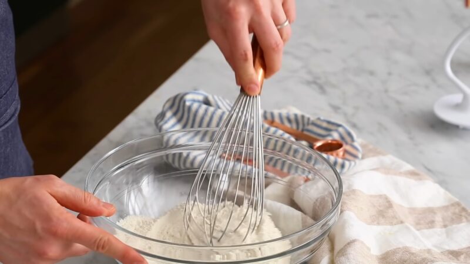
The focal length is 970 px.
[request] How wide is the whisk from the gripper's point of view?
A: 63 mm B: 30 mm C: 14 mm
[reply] A
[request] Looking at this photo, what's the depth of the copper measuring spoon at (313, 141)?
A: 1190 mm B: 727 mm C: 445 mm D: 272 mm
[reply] A
